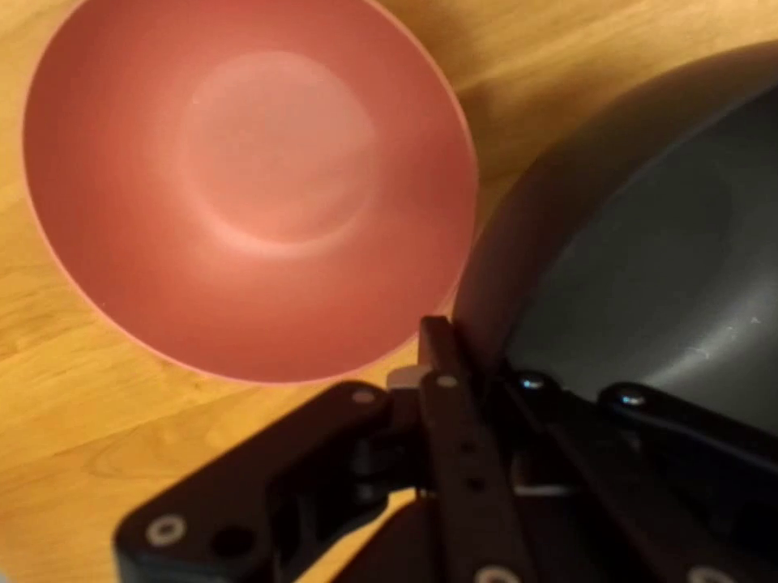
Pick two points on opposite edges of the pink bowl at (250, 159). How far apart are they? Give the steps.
Physical size ≈ 17.0 cm
Edge pixels: (31, 191), (476, 191)
Apparent size = 476 − 31 = 445 px
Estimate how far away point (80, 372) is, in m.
0.363
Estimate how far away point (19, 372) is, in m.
0.368
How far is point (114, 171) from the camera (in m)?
0.256
